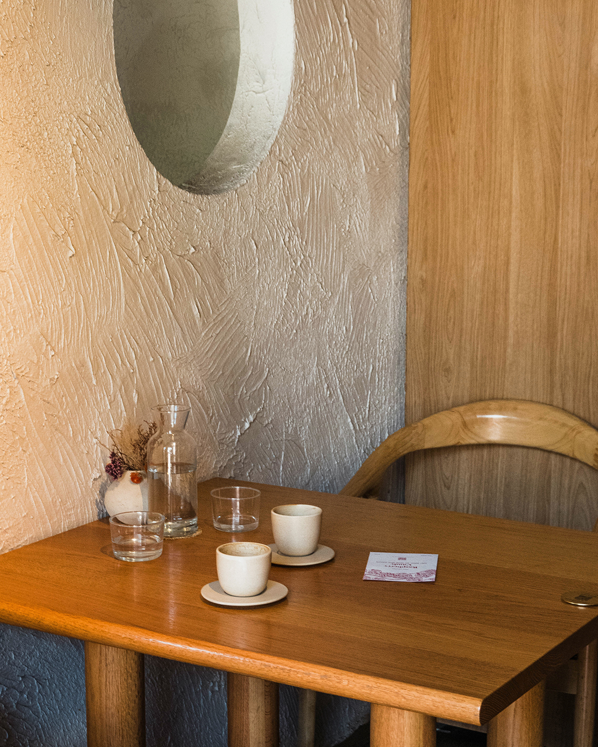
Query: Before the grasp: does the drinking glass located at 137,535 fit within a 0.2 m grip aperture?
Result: Yes
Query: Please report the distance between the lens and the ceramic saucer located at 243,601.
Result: 1.80 m
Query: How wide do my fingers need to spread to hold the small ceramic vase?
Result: 0.09 m
